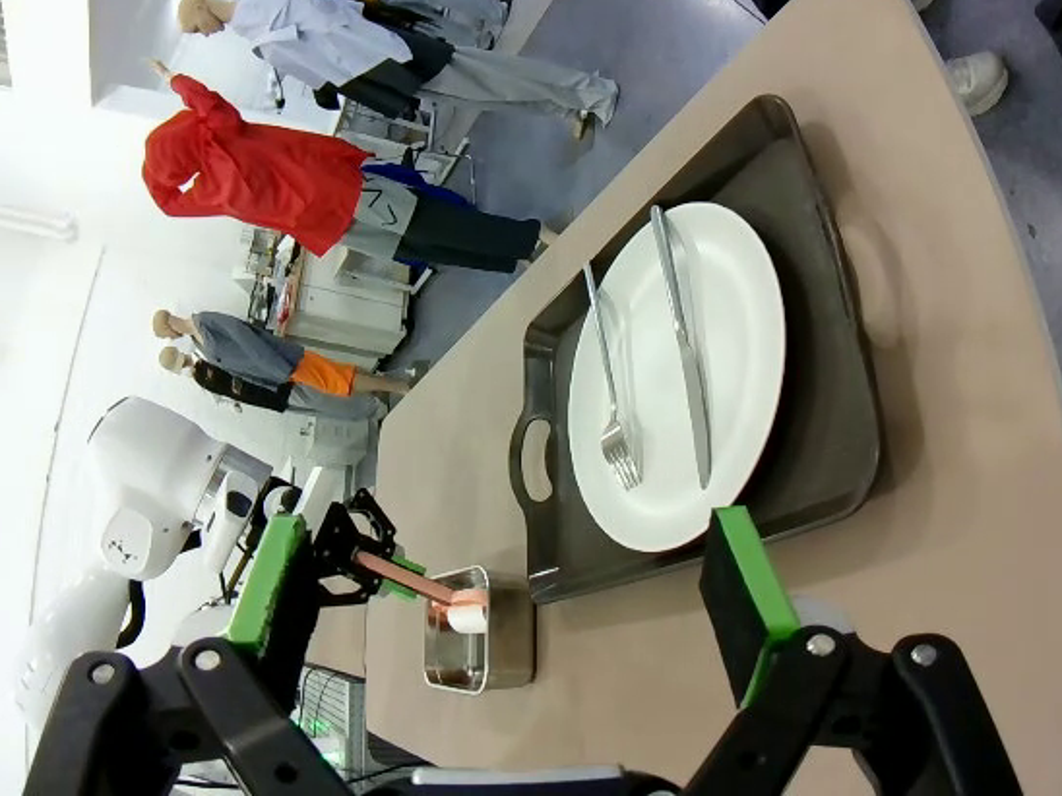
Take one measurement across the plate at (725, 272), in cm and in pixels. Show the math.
Actual size: about 25.3 cm
Edges: (638, 548), (714, 205)
Size in pixels = sqrt((714 - 638)^2 + (548 - 205)^2) = 351 px
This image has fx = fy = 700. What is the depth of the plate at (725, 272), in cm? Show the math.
Depth = focal length * actual size / size in pixels = 700 * 25.3 / 351 = 50.5 cm
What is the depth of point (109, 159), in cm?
431.8
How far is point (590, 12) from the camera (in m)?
2.978
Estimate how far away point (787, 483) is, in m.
0.398
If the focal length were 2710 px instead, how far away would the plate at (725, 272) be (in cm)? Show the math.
Depth = focal length * actual size / size in pixels = 2710 * 25.3 / 351 = 195.3 cm
